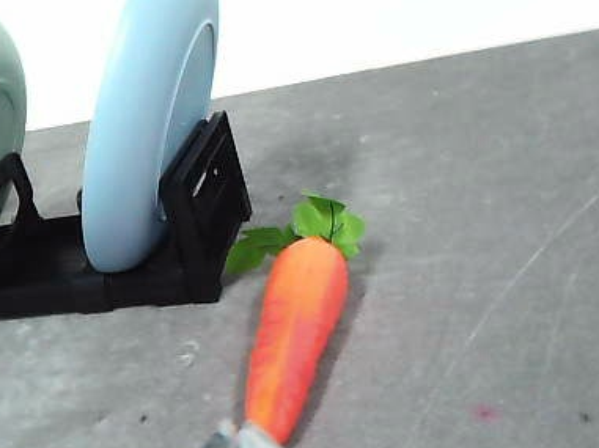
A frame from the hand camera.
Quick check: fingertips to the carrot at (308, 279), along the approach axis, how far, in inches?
8.7
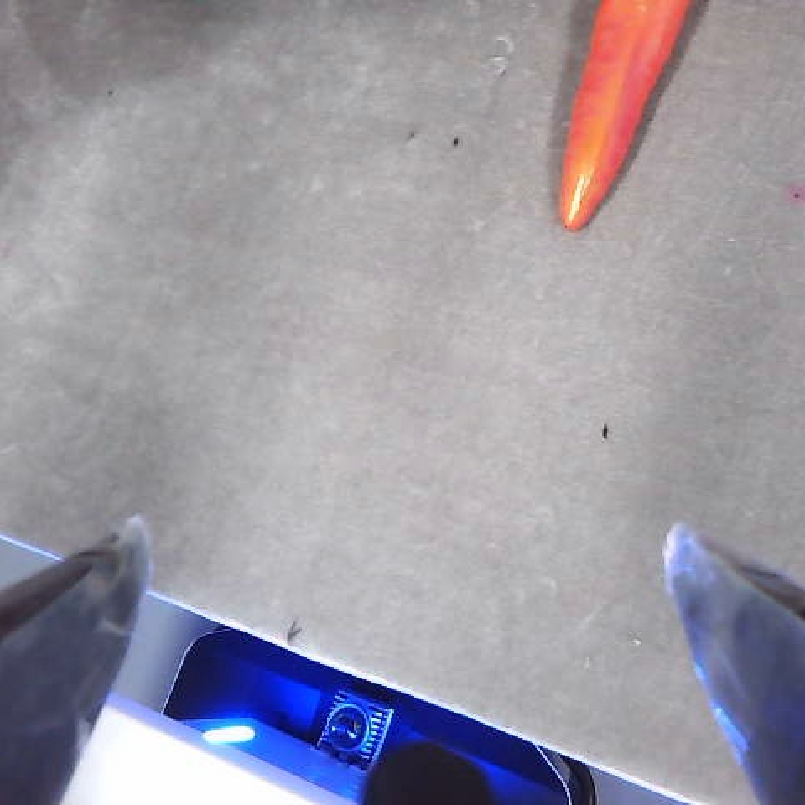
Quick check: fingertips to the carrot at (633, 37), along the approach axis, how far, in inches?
10.1
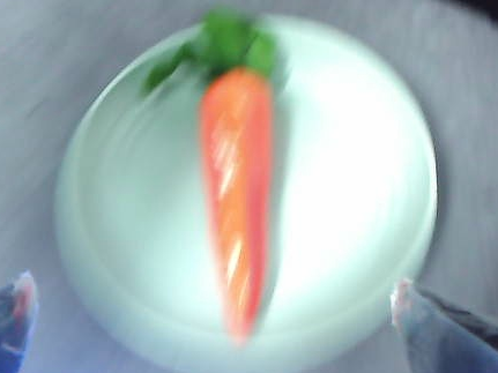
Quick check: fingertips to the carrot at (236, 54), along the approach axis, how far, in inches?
7.1
